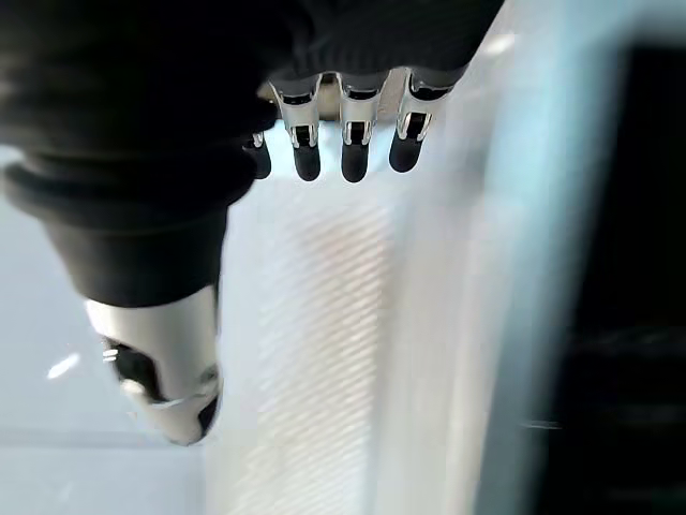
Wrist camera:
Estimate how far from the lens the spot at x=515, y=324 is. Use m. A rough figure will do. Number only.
0.16
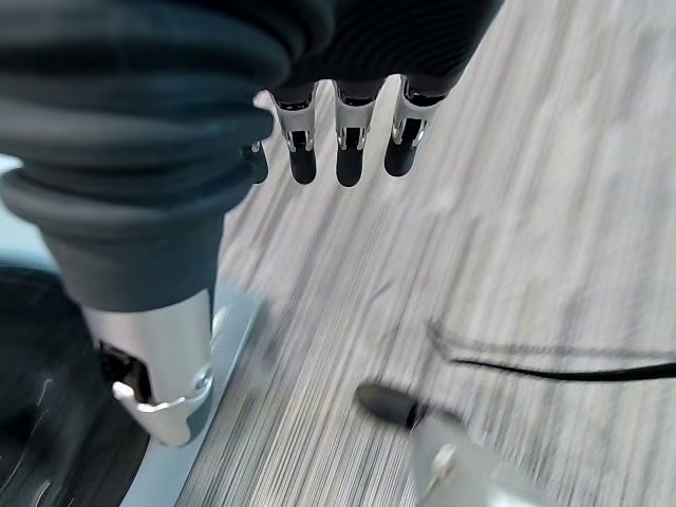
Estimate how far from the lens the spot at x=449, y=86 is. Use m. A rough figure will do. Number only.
0.10
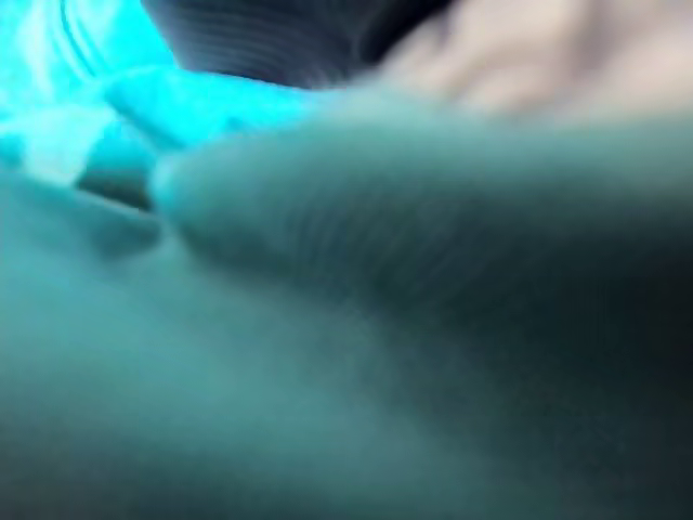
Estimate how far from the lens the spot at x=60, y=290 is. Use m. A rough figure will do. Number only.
0.06
